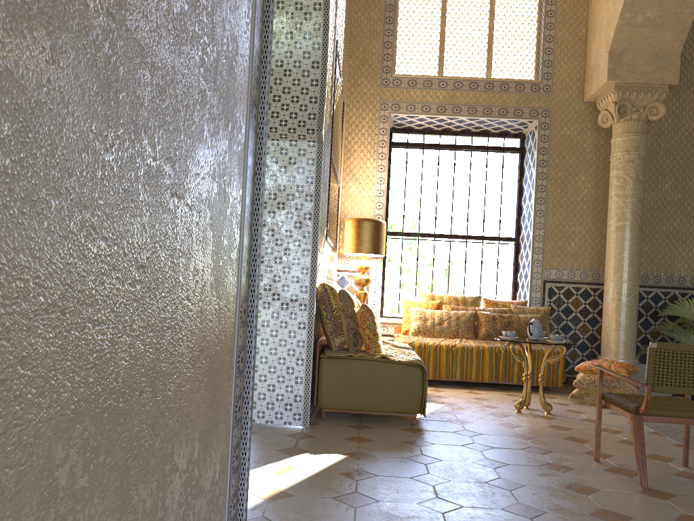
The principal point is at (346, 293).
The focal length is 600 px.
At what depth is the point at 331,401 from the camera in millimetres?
6883

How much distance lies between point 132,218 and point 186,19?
73cm

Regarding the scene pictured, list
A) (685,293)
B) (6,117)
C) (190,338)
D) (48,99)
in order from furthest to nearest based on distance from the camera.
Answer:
(685,293), (190,338), (48,99), (6,117)

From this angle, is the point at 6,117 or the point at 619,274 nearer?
the point at 6,117

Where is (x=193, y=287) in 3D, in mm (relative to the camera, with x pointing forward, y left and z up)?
(2059, 527, 21)

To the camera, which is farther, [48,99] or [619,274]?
[619,274]

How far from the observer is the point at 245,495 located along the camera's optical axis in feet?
9.99

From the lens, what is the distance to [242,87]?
2649mm

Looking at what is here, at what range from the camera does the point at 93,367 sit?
133 centimetres

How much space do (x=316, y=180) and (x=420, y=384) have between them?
8.45ft

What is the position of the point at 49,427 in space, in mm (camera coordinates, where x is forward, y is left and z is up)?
(1154, 571, -257)

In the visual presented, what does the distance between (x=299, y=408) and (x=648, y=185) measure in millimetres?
8512

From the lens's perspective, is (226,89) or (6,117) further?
(226,89)

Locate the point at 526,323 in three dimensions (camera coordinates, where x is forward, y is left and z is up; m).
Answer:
(10.63, -3.19, -0.52)

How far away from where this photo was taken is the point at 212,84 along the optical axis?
2.16 meters

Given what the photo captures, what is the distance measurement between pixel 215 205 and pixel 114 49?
96 cm

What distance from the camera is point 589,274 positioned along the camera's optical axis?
1135cm

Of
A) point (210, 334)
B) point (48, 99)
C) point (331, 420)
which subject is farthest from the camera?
point (331, 420)

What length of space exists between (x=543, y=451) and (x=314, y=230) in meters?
3.27

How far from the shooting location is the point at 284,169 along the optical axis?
21.4 feet

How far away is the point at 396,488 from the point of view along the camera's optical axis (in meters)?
4.61

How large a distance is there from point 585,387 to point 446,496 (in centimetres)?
545

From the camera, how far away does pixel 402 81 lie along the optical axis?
11.5 m
